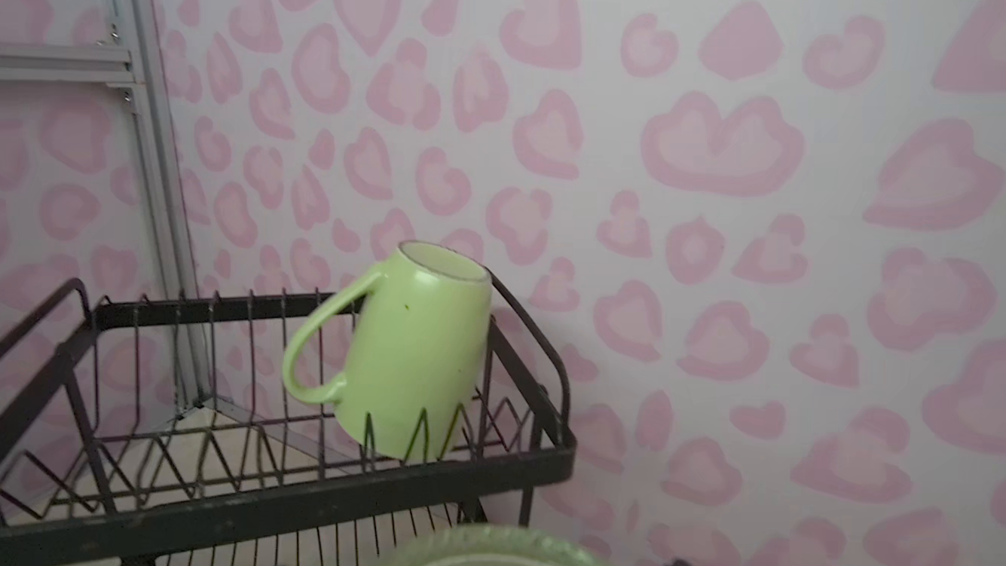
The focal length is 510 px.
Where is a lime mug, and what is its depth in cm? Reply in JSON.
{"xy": [408, 376], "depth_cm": 27.7}
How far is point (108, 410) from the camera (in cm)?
63.9
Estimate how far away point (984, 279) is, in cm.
30.7
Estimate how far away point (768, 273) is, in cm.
36.1
